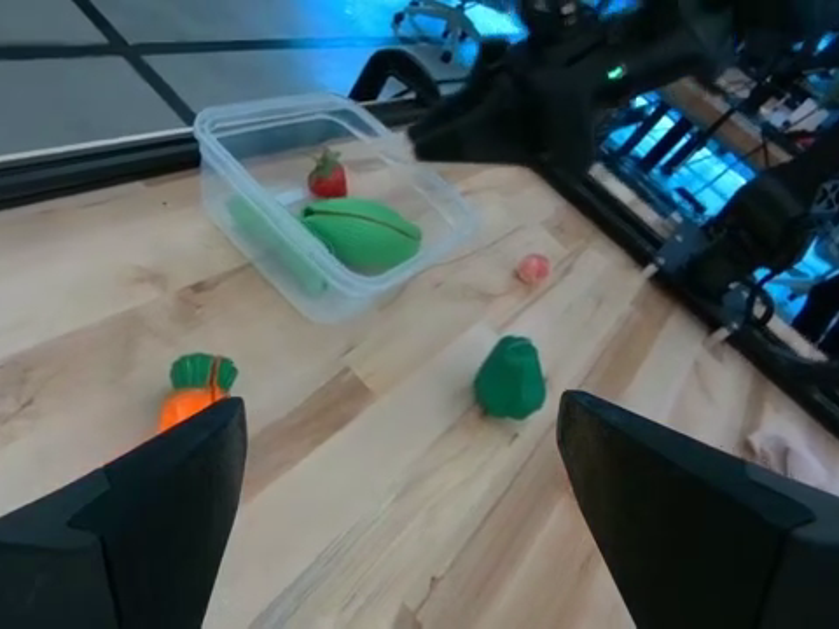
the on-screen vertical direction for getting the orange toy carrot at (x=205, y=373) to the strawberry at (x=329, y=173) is up
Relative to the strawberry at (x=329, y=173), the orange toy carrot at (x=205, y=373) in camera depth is closer.
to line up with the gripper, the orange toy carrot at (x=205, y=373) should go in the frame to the right.
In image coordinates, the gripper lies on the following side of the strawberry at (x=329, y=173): right.
